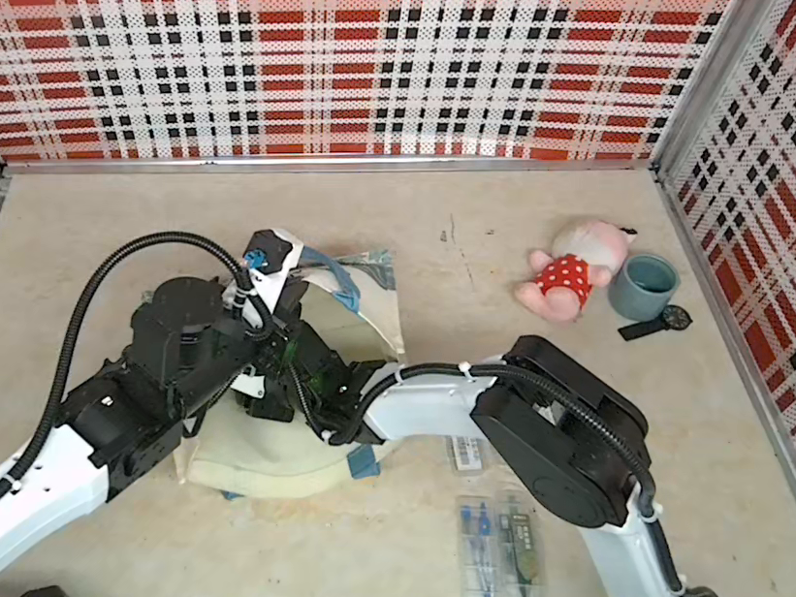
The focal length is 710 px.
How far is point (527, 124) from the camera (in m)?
1.236
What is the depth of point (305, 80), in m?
1.166
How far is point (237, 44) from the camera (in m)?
1.104
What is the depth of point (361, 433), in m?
0.721
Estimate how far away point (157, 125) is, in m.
1.237
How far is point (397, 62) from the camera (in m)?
1.143
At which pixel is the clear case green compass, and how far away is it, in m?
(519, 528), 0.832 m
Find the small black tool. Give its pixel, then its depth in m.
(674, 318), 1.031 m
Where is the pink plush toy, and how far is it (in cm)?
(582, 257), 102.0 cm
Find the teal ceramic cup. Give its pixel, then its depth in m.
(644, 284), 1.038 m
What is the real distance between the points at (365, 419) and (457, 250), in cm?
48.5
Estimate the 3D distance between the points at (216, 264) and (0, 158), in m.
0.820
